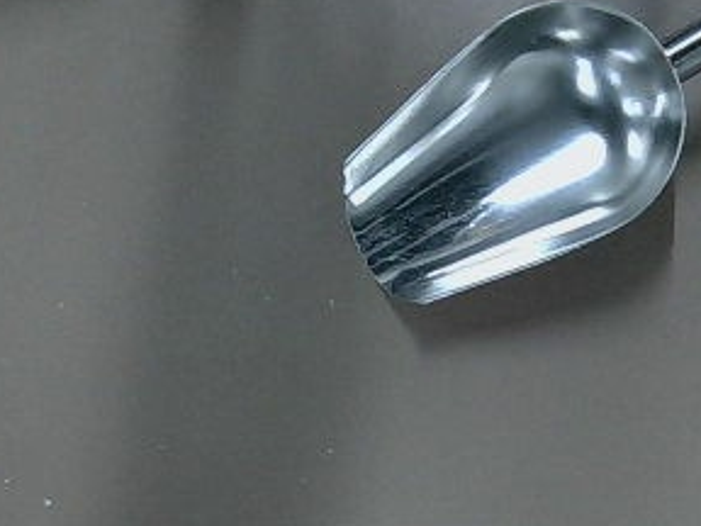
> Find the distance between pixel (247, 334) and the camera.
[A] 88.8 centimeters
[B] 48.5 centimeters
B
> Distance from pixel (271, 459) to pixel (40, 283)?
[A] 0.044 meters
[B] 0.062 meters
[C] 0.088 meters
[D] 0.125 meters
D
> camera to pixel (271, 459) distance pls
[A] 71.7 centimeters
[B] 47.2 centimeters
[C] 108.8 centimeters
B
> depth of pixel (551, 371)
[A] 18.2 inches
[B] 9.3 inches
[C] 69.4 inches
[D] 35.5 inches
A
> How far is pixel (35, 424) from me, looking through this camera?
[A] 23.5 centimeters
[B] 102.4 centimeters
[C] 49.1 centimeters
C
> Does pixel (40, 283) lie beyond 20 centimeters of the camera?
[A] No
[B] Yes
B
